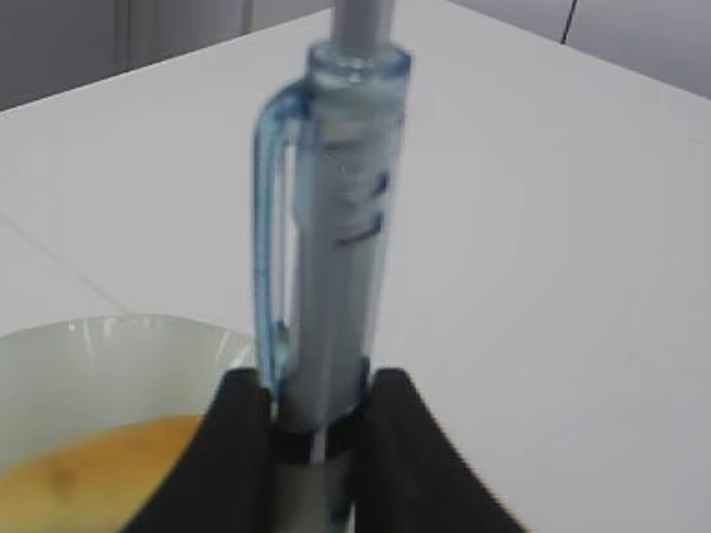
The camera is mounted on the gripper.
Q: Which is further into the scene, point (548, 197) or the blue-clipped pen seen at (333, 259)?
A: Point (548, 197).
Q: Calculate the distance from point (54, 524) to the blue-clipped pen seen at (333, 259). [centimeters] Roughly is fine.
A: 28 cm.
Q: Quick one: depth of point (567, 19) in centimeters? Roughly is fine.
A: 104 cm.
